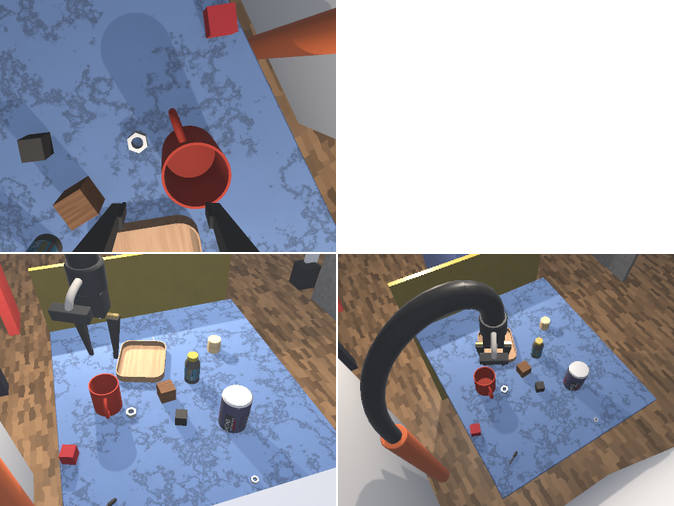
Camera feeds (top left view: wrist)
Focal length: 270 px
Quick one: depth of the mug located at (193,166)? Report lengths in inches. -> Maybe 15.6 in.
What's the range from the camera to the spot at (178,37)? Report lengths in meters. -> 0.361 m, roughly.
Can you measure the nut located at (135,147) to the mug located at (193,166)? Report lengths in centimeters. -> 8.8 cm
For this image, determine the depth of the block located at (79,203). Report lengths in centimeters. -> I'd estimate 36.3 cm.
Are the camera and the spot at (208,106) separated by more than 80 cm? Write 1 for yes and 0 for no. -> 0
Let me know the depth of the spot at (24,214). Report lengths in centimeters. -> About 41.2 cm from the camera.
